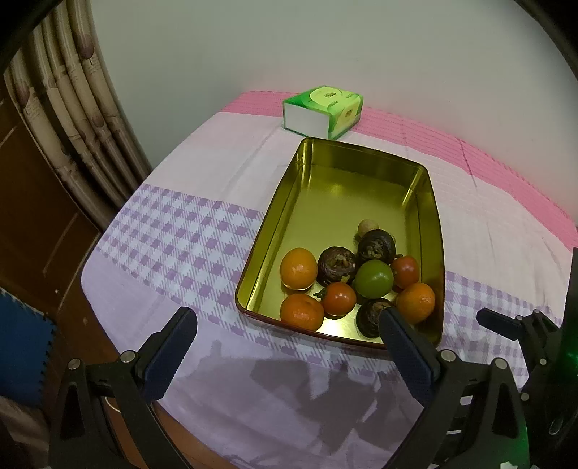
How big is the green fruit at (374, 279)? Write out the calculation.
Physical span: about 3.6 cm
Opposite edges: (365, 298), (383, 262)
Span in pixels = sqrt((383 - 365)^2 + (298 - 262)^2) = 40 px
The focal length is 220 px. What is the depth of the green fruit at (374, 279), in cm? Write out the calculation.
Depth = focal length * physical span / span in pixels = 220 * 3.6 / 40 = 19.8 cm
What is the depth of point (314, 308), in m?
0.179
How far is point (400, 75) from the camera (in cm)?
33.8
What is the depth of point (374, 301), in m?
0.189
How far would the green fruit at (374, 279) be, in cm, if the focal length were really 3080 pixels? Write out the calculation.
Depth = focal length * physical span / span in pixels = 3080 * 3.6 / 40 = 277.2 cm
